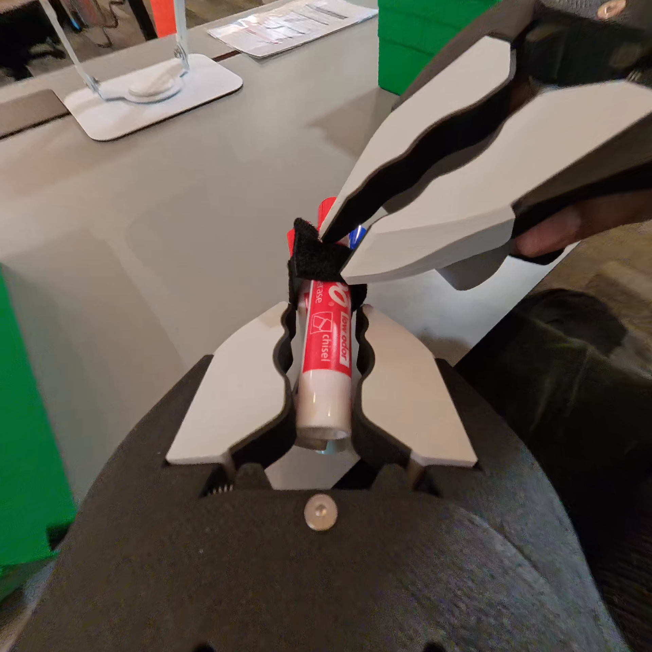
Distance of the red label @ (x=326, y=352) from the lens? Seen from the camera, the red label @ (x=326, y=352) lies at a depth of 9.2 centimetres.
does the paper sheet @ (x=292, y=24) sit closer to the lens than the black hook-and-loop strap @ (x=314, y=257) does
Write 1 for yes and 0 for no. 0
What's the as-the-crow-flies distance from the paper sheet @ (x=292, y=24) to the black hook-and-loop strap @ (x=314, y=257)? Measured in 3D, the distance from the paper sheet @ (x=292, y=24) to the black hook-and-loop strap @ (x=314, y=257) is 67.5 centimetres.
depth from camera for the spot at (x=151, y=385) The spot at (x=151, y=385) sits 19.5 centimetres from the camera.
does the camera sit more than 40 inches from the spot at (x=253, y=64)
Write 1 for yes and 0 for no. 0
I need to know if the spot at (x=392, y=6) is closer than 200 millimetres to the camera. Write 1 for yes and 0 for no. 0
